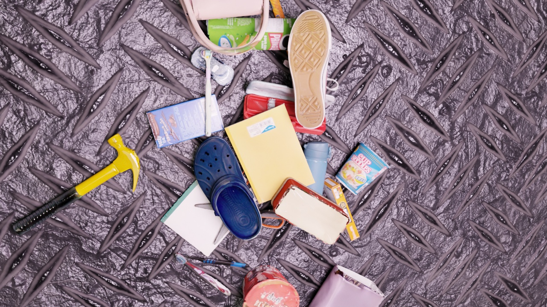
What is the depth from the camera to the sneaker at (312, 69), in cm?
83.1
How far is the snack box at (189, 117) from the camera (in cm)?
89.1
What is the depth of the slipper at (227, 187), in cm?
88.4
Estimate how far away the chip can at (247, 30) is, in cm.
85.7
